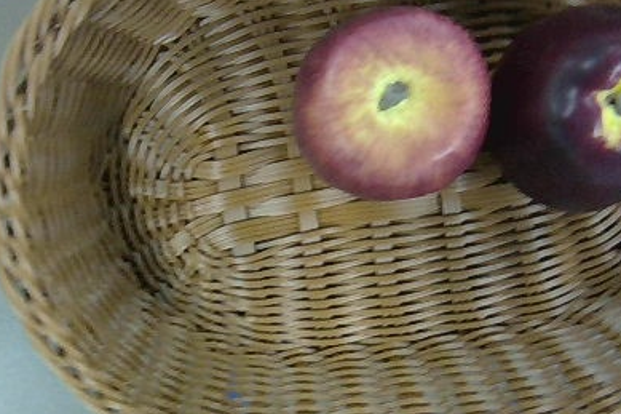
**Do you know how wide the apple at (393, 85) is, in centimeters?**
7.1 centimeters

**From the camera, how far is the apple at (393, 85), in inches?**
10.5 inches

